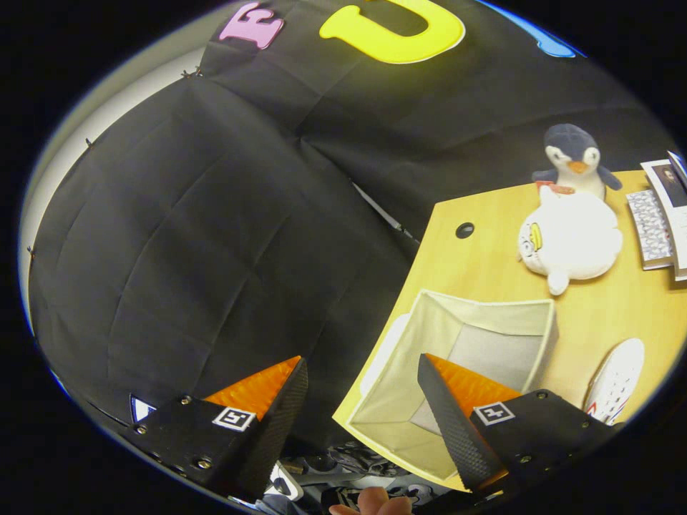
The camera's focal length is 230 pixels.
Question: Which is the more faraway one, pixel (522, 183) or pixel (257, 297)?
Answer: Pixel (257, 297).

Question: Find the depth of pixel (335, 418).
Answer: 455 mm.

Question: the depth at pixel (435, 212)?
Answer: 747 mm.

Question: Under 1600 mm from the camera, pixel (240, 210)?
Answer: Yes.

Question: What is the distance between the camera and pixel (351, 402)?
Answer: 467 mm.

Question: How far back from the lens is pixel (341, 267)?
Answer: 939 mm.

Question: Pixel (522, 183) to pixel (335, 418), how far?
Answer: 877 mm.

